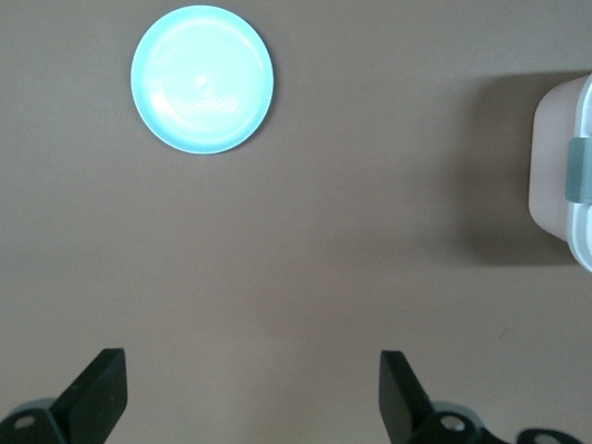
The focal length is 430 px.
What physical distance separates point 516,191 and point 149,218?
505 mm

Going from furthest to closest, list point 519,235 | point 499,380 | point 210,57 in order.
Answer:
1. point 499,380
2. point 519,235
3. point 210,57

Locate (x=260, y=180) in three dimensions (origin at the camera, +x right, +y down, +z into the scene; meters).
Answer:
(-0.048, -0.057, 0.589)

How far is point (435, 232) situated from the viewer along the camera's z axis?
0.60 m

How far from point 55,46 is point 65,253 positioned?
286 mm

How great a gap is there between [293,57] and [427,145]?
0.21m

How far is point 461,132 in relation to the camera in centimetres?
57.3

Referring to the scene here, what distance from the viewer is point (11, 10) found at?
54.3 centimetres

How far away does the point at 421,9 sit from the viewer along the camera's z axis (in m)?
0.54

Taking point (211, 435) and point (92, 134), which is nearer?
point (92, 134)

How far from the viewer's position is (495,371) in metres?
0.64

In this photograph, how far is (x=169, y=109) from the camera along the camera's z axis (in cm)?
56.3

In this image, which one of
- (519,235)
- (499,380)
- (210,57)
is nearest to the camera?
(210,57)

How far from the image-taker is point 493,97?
0.56 m

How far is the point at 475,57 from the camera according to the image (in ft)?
1.82

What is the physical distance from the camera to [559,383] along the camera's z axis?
64.7 cm

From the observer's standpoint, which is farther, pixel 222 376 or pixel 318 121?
pixel 222 376

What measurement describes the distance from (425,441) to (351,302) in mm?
528

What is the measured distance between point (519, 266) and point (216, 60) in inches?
19.62

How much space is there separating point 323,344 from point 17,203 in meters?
0.49

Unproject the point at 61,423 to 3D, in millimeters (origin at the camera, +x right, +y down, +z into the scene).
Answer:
(-62, 53, 111)

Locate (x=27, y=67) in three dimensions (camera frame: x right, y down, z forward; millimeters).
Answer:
(-363, -209, 558)

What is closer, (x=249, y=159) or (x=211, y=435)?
(x=249, y=159)
